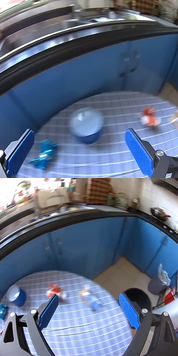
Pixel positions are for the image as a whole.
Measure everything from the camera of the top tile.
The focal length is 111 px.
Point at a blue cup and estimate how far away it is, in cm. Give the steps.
Pixel: (87, 125)
Opposite edges: (70, 119), (101, 129)
Apparent size = sqrt((101 - 70)^2 + (129 - 119)^2) = 33 px
Real size ≈ 7.3 cm
Distance from the camera = focal length * real size / apparent size = 111 * 7.3 / 33 = 24.6 cm
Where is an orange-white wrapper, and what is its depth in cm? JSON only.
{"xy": [149, 119], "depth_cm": 23.7}
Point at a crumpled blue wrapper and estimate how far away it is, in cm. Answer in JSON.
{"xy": [44, 155], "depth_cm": 23.1}
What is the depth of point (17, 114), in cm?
30.3
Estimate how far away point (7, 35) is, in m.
0.462
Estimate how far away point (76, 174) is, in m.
0.213
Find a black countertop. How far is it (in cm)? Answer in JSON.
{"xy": [62, 44], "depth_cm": 23.6}
